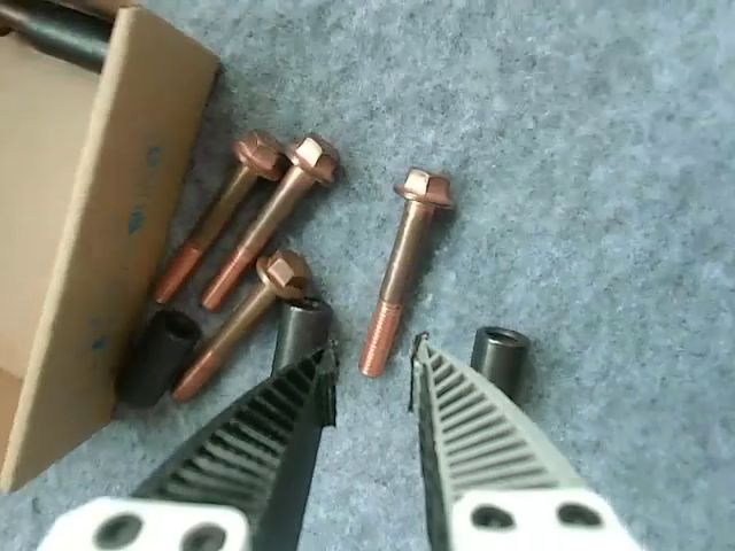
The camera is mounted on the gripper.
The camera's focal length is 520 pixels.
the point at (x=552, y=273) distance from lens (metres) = 0.175
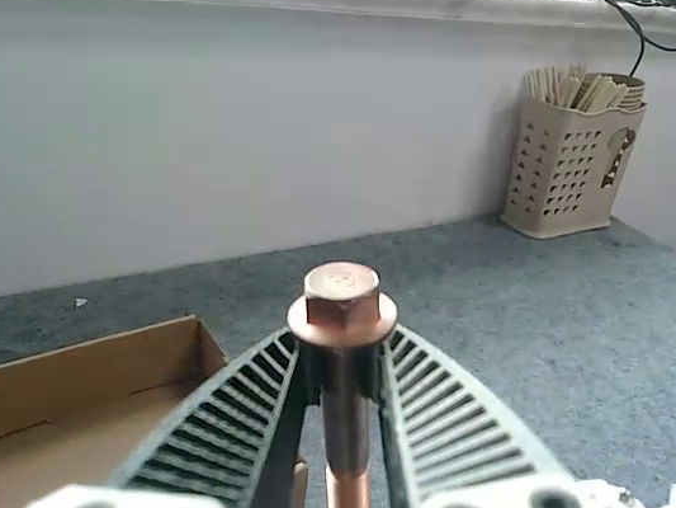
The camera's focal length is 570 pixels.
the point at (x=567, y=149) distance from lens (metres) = 0.614
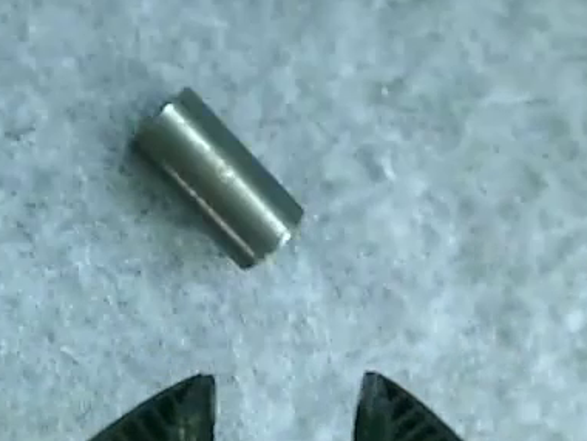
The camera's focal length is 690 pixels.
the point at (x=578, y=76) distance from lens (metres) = 0.143
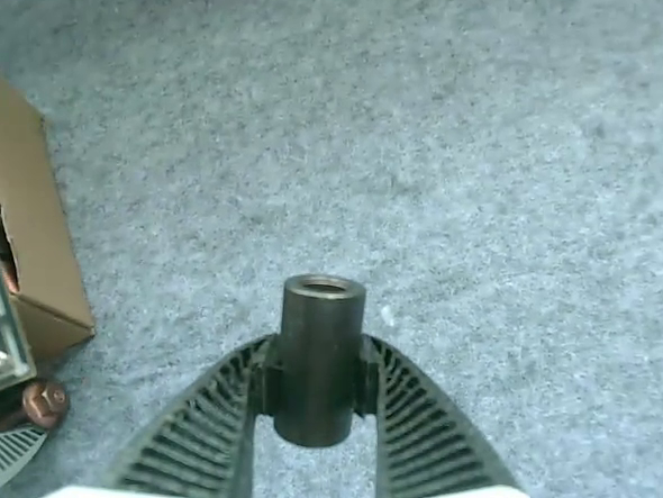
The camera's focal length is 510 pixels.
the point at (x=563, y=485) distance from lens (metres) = 0.178
